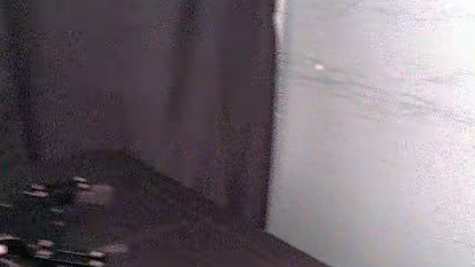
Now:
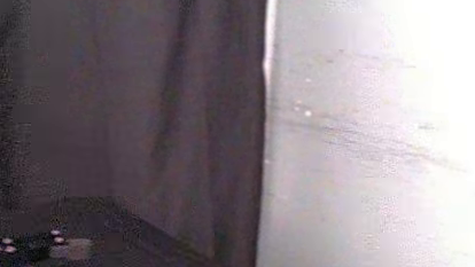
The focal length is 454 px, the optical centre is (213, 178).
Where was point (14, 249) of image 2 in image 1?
[44, 194]
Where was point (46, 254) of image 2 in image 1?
[73, 199]
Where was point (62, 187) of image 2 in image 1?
[82, 139]
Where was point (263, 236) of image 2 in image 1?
[274, 187]
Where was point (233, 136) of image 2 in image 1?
[246, 90]
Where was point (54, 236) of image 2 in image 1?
[79, 183]
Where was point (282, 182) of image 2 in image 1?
[294, 135]
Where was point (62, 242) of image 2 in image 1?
[86, 188]
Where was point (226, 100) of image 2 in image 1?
[239, 53]
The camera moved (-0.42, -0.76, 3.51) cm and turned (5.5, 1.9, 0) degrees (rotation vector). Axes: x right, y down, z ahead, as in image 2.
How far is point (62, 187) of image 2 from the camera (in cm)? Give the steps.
Match in image 1: (82, 139)
Lens distortion: small
With the camera's turn undone = (82, 139) rotated by (-5.5, -1.9, 0) degrees = (66, 183)
Parallax in x = 66 − 62 = 4 px, too small to triangulate
Depth by eye ≈ 84.3 cm
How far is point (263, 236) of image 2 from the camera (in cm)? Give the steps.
Match in image 1: (274, 187)
Lens distortion: small
With the camera's turn undone = (274, 187) rotated by (-5.5, -1.9, 0) degrees = (259, 231)
Parallax in y = 231 − 236 = -5 px, too small to triangulate
Depth by eye ≈ 97.7 cm
